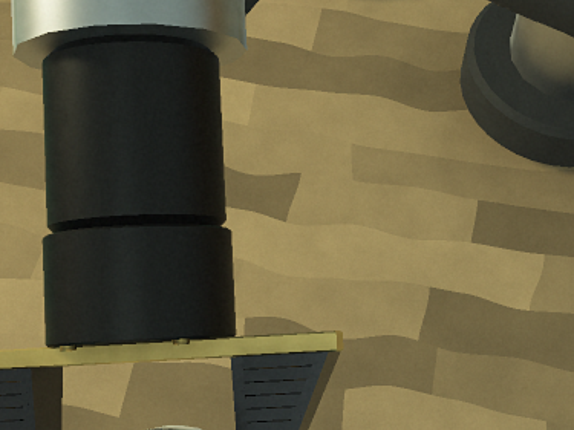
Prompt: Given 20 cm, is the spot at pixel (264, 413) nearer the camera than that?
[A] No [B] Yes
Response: A

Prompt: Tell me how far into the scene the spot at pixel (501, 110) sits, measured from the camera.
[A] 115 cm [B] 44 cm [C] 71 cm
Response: C

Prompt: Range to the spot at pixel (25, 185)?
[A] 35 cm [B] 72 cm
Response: B

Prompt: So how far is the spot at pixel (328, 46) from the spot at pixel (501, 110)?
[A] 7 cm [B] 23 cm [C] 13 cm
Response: C

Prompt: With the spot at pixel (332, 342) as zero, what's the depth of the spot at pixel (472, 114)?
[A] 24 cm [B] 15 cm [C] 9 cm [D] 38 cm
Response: D

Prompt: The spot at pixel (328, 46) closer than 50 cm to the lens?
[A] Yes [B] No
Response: B

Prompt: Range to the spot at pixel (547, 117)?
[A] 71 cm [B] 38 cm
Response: A

